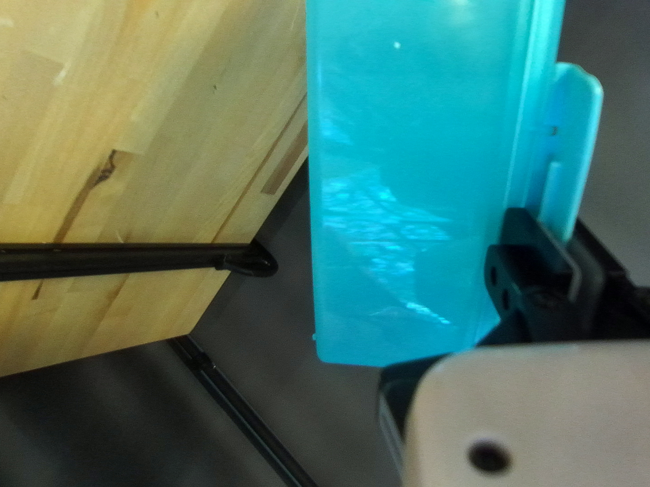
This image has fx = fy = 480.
the point at (x=327, y=424) camera range	712 millimetres.
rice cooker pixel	Not visible.
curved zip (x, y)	Curved zip not visible.
